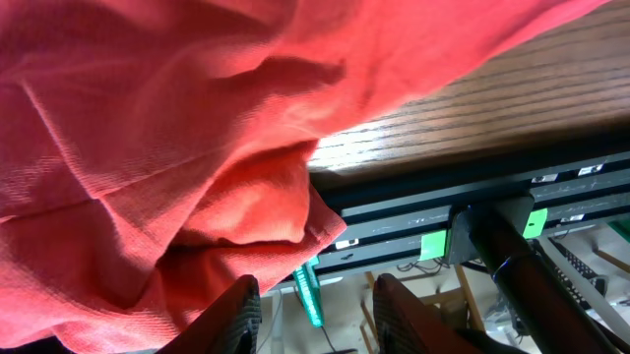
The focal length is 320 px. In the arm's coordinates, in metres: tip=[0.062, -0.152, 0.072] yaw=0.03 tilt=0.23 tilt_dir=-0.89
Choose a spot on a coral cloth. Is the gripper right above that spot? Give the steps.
Coral cloth: at (119, 221)
Spot straight below the gripper: (298, 184)
Offset right in the picture: about -0.061 m
Offset up in the picture: about 0.010 m (measured in the arm's xy plane; from this camera angle, the point appears below the landing spot)
Picture right, in the arm's axes = (cos(yaw), sin(yaw)) = (cos(0.03), sin(0.03)) = (1.000, 0.030)
Picture up, in the arm's axes = (-sin(yaw), cos(yaw)) = (-0.030, 1.000)
Move = offset right * picture right + offset up * picture up = -0.061 * (1.000, 0.030) + 0.010 * (-0.030, 1.000) = (-0.061, 0.008) m
Goal = tip + move = (0.062, -0.152) + (-0.061, 0.008) = (0.001, -0.144) m
Distance to move = sqrt((-0.061)^2 + 0.008^2) = 0.062 m
Lined up (within 0.02 m)? 0.062 >= 0.02, so no
